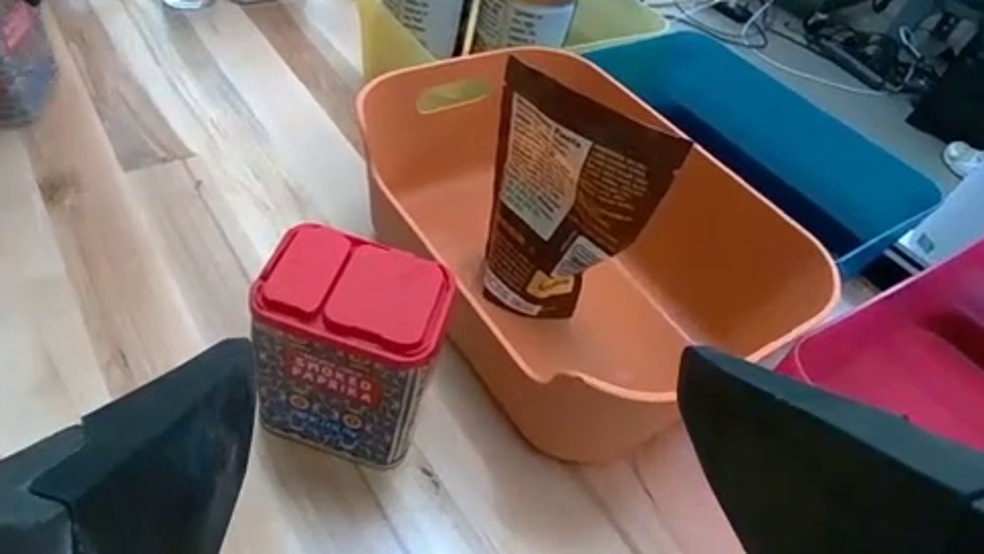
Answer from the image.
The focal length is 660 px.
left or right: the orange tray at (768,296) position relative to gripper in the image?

Right

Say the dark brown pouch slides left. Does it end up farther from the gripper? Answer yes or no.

No

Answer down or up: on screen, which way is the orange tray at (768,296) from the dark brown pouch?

Down

